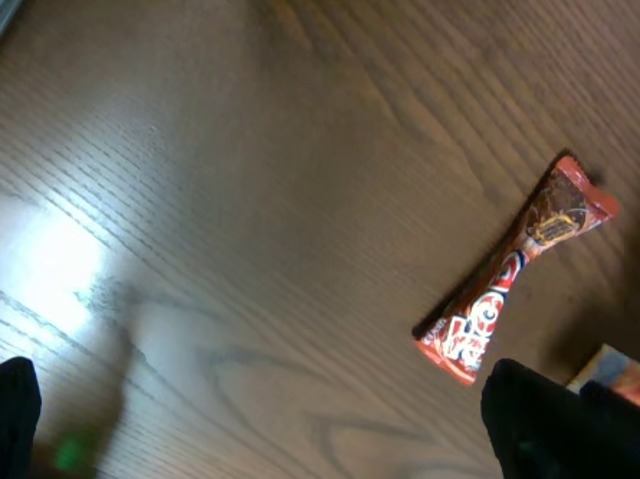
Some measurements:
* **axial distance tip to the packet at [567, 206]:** 9.0 inches.
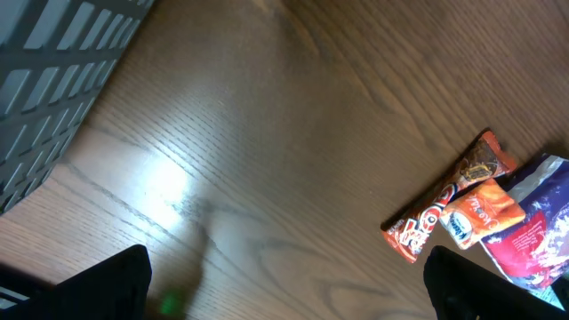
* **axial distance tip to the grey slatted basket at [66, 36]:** 3.0 inches.
